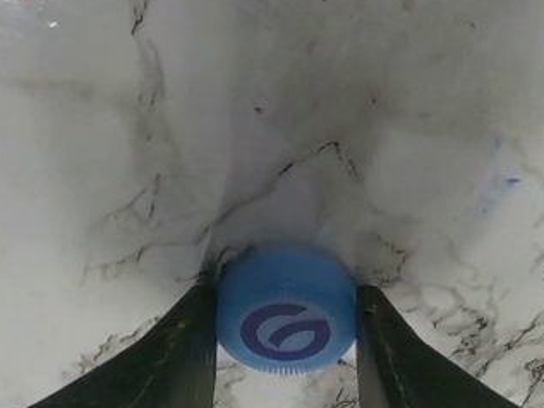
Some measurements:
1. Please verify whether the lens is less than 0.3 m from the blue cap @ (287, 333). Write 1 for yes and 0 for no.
1
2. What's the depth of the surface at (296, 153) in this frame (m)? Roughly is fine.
0.13
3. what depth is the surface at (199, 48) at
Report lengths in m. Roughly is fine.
0.11
